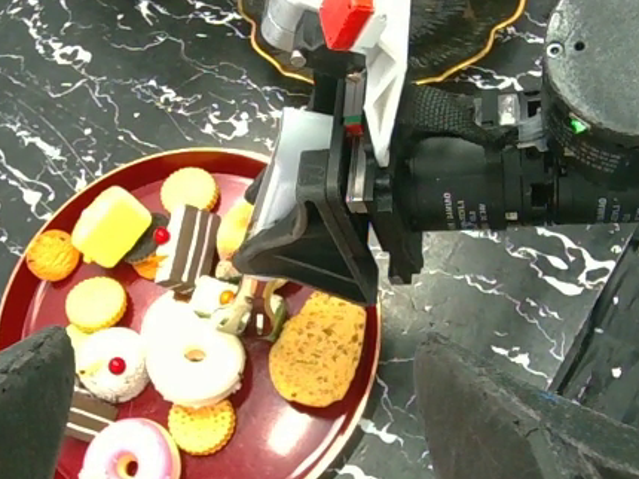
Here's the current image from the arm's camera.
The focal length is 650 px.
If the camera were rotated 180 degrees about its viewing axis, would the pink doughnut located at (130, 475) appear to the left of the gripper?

no

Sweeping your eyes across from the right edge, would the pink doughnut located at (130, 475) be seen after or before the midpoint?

after

